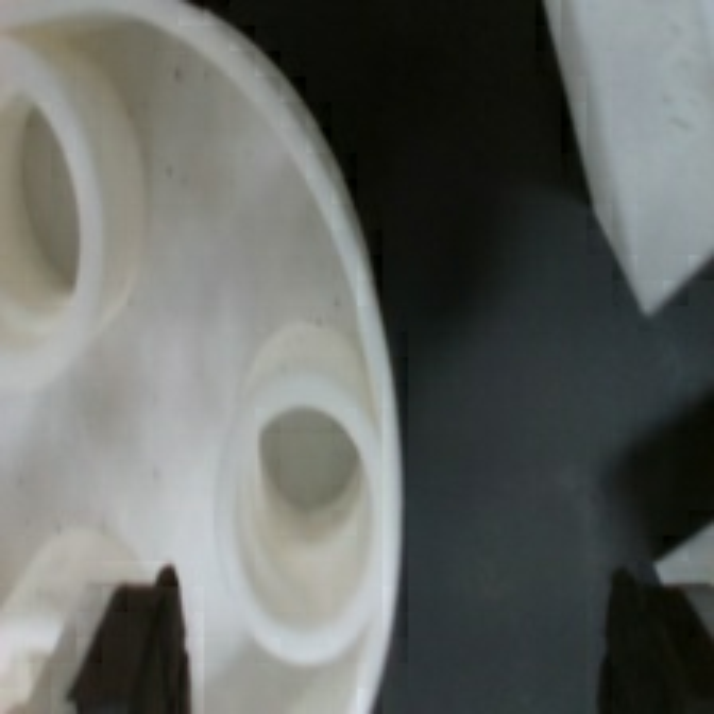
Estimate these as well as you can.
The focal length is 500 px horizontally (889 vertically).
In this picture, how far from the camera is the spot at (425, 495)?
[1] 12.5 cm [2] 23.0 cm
[1] 12.5 cm
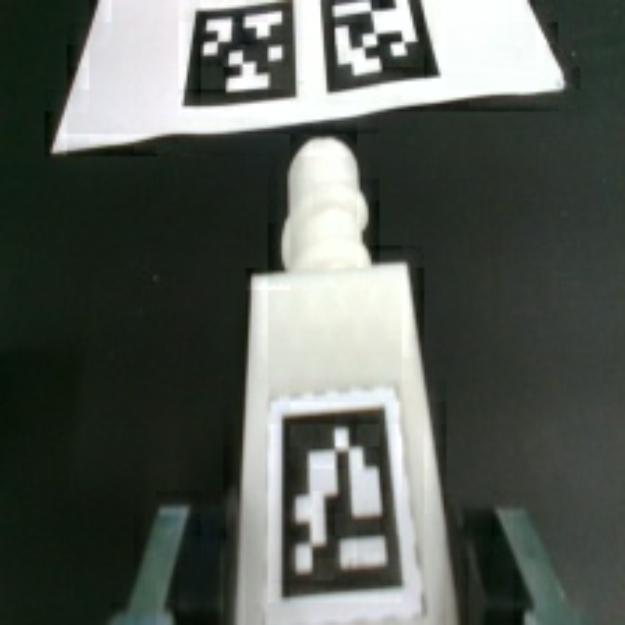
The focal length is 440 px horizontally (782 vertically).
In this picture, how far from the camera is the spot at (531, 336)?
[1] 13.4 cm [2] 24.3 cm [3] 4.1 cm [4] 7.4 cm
[1] 13.4 cm
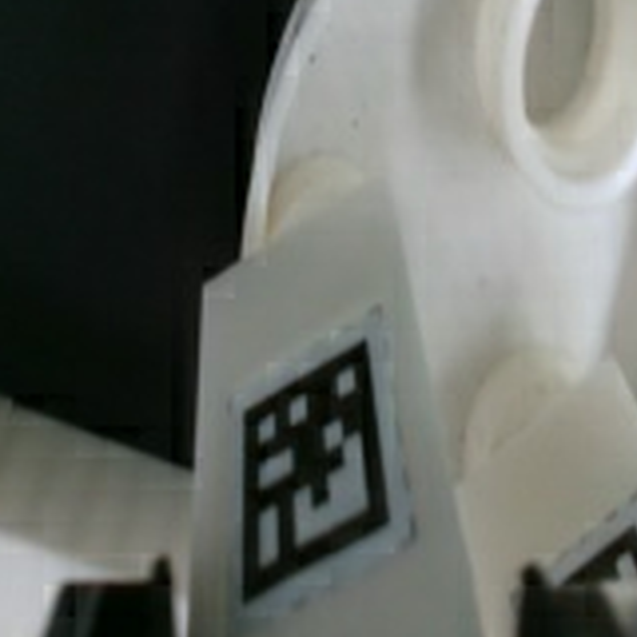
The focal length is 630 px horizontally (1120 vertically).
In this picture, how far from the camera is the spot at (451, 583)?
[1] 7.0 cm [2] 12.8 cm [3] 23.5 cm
[1] 7.0 cm
